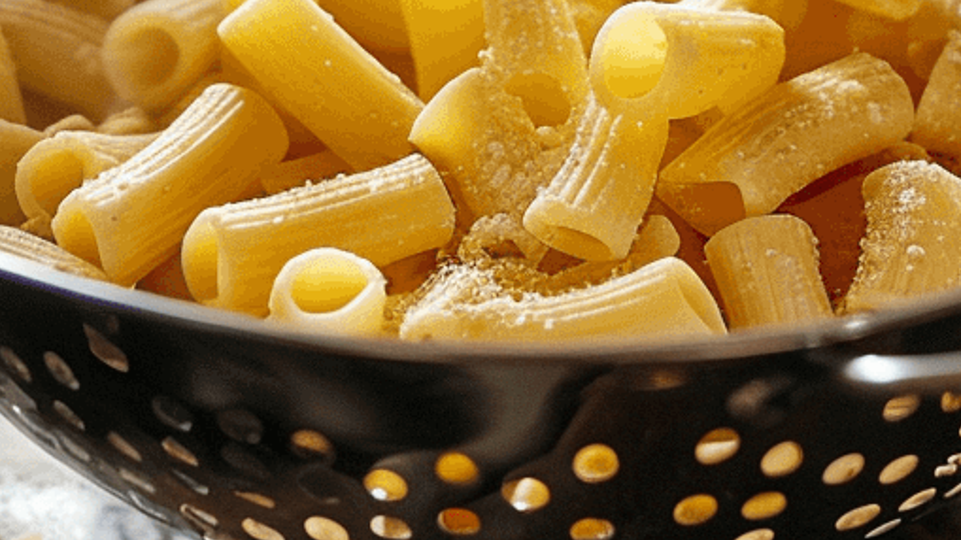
Operator: How far does the camera sit from the pasta tube at (316, 223), in centimetres? Just the number.
Robot: 53.5
Operator: I want the one farther from the camera, the spot at (33, 155) or the spot at (116, 365).
Robot: spot at (33, 155)
Operator: Using depth, how far is the cooked pasta pile at (510, 36) from the pasta tube at (316, 223), in centimetres? Just the number.
Robot: 5.5
